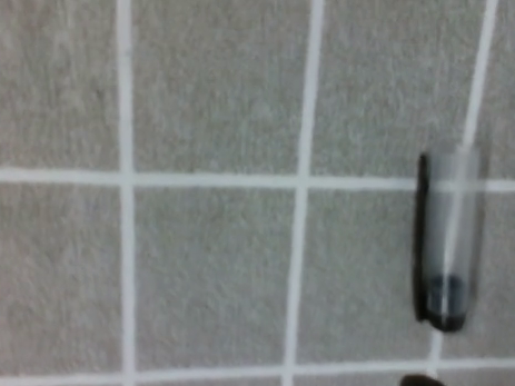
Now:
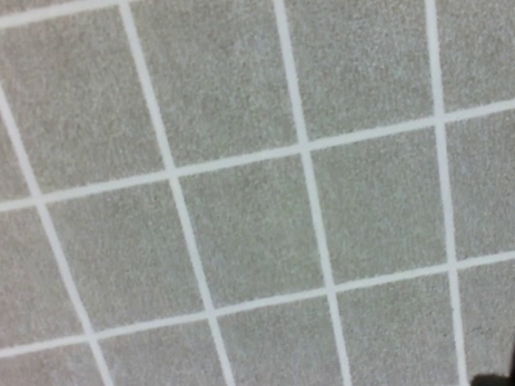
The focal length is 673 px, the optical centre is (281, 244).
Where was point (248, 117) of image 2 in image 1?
[64, 334]
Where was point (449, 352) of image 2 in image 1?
out of view
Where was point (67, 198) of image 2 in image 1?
out of view
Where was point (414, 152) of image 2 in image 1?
out of view
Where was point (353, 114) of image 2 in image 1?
[192, 347]
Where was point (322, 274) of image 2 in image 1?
out of view
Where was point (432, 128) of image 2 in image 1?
[276, 374]
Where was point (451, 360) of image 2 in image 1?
out of view
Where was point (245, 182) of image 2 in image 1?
out of view
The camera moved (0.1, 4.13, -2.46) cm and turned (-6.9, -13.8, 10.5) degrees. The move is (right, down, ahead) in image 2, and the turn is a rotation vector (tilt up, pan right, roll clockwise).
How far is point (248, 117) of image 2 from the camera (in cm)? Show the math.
In image 1: (64, 334)
Lens distortion: small
Without the rotation = (64, 334) rotated by (6.9, 13.8, -10.5) degrees = (245, 272)
Disparity in y = 272 - 117 = 155 px
Pixels from centre = 272 - 244 = 28 px
Depth = (focal length × move down - pixels from centre × move ahead) / disparity = (673 × 4.13 - 28 × (-2.46)) / 155 = (2779.49 - (-68.88)) / 155 = 2848.37 / 155 = 18.4 cm
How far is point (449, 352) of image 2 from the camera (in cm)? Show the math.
In image 1: out of view, so can't triangulate
Estimated depth ≈ 22.5 cm
